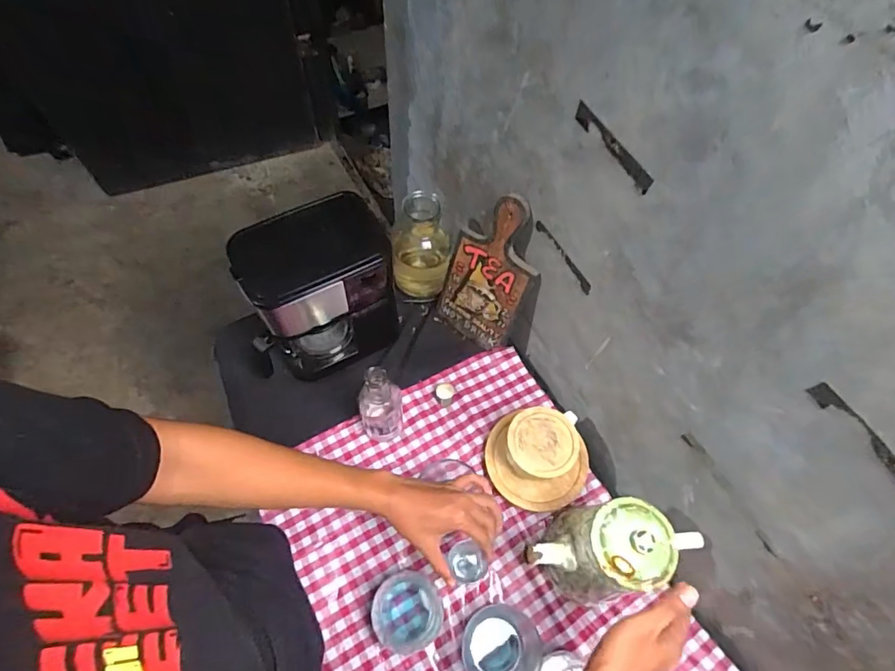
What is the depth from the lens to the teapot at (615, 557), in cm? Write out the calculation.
Edges: (540, 570), (700, 533)
Actual size across the line of sight: about 20.6 cm
Size in the image = sqrt((700 - 540)^2 + (570 - 533)^2) = 164 px
Focal length: about 490 px
Distance from the camera = focal length * actual size / size in the image = 490 * 20.6 / 164 = 61.5 cm
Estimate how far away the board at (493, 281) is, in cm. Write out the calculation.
Edges: (525, 201), (461, 335)
Actual size across the line of sight: about 23.5 cm
Size in the image = sqrt((525 - 461)^2 + (335 - 201)^2) = 148 px
Distance from the camera = focal length * actual size / size in the image = 490 * 23.5 / 148 = 77.8 cm
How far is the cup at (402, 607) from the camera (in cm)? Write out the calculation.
Edges: (406, 570), (406, 655)
Actual size across the line of sight: about 11.4 cm
Size in the image = 655 - 570 = 85 px
Distance from the camera = focal length * actual size / size in the image = 490 * 11.4 / 85 = 65.7 cm
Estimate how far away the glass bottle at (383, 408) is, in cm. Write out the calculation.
Edges: (377, 366), (383, 441)
Actual size across the line of sight: about 11.1 cm
Size in the image = sqrt((383 - 377)^2 + (441 - 366)^2) = 75 px
Distance from the camera = focal length * actual size / size in the image = 490 * 11.1 / 75 = 72.5 cm
